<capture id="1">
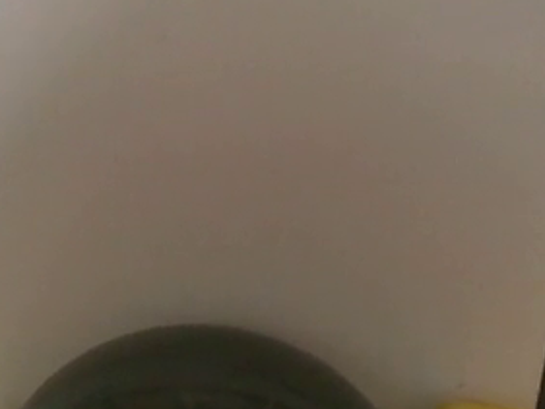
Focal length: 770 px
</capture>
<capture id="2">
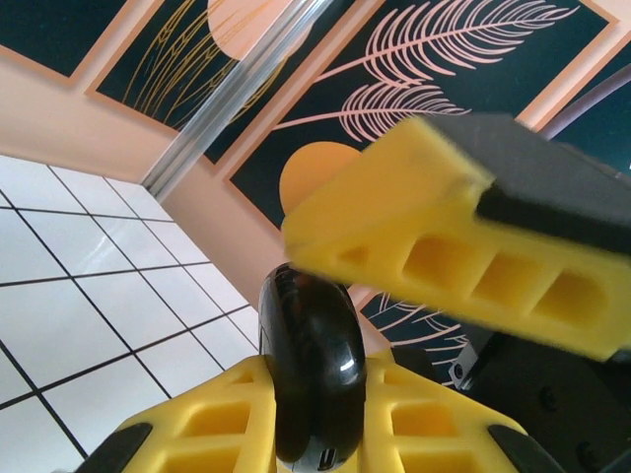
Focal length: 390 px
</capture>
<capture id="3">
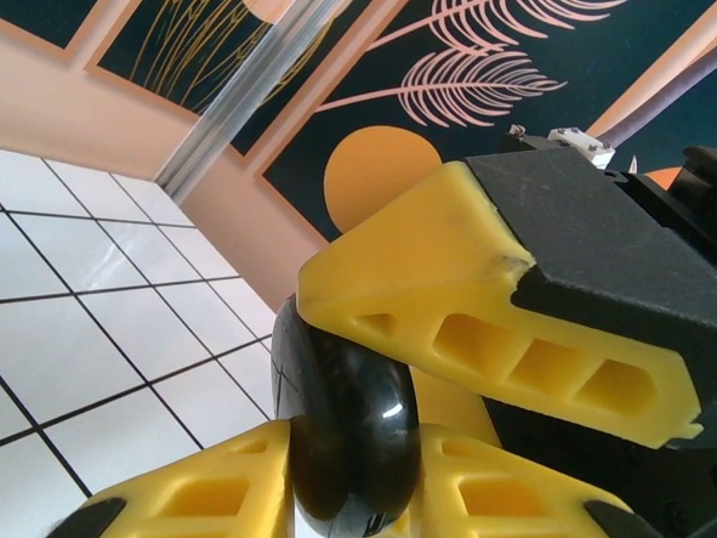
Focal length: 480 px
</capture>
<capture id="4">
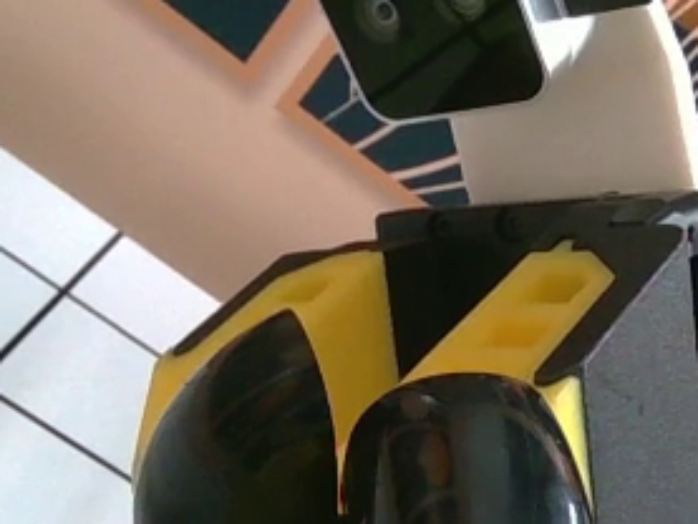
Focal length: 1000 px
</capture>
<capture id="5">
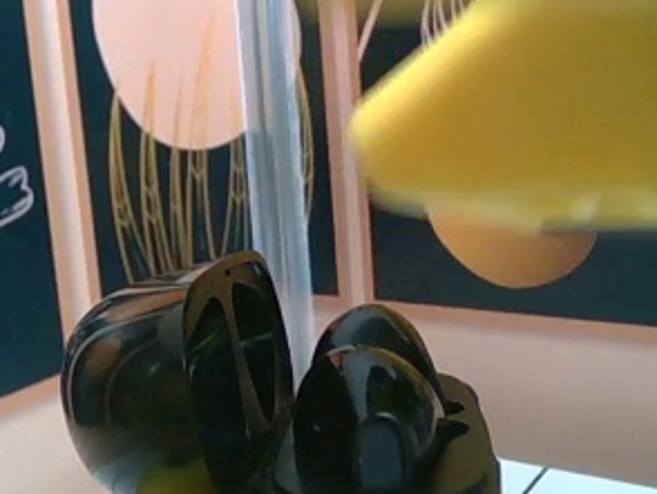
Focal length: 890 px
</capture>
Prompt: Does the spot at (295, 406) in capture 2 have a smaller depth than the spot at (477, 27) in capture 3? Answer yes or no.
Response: Yes

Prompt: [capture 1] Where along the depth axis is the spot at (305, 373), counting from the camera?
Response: Around 0.083 m

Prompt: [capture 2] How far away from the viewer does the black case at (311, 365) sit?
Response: Around 0.072 m

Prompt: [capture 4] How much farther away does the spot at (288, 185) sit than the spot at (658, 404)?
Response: Around 0.553 m

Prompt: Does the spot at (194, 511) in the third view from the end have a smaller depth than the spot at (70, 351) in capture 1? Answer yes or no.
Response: Yes

